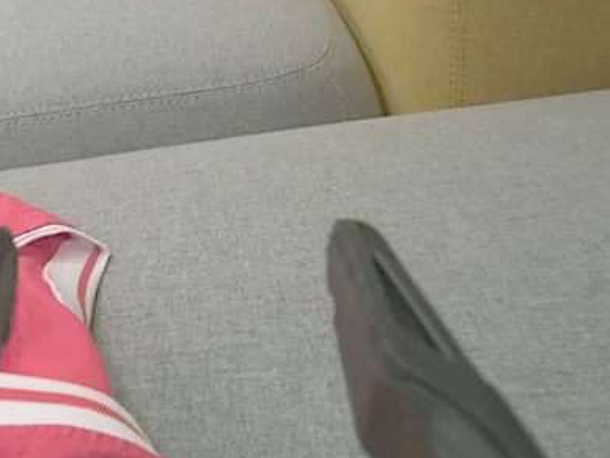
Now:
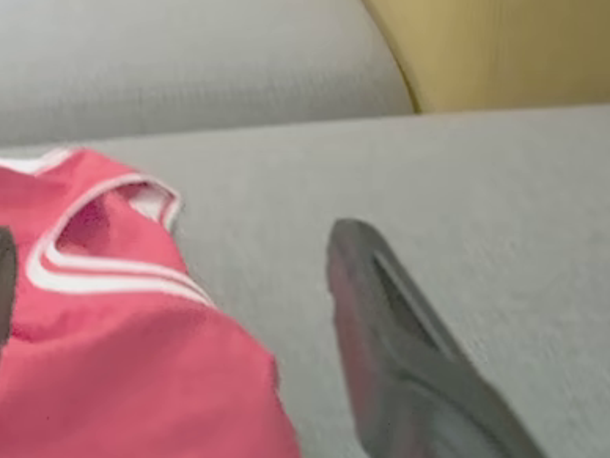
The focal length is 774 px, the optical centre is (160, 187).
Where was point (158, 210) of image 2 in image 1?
[79, 272]
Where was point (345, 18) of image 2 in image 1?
[298, 1]
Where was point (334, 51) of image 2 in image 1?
[289, 40]
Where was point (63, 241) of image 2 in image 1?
out of view
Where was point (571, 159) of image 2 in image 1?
[558, 174]
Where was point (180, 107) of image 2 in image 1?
[121, 116]
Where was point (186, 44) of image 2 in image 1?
[125, 44]
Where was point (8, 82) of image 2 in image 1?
out of view
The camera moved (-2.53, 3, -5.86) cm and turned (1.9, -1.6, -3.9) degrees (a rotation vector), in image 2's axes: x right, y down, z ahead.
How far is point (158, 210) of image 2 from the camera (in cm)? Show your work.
Match in image 1: (79, 272)
Lens distortion: small
Corrected for the turn = (79, 272) rotated by (-1.9, 1.6, 3.9) degrees = (94, 293)
Disparity in y = 293 - 210 = 83 px
Pixels from centre = 293 - 187 = 106 px
Depth = (focal length × move down - pixels from centre × move ahead) / disparity = (774 × 3 - 106 × (-5.86)) / 83 = (2322 - (-621.16)) / 83 = 2943.16 / 83 = 35.5 cm
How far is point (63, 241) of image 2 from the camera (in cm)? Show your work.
Match in image 1: out of view, so can't triangulate
Depth ≈ 30.6 cm
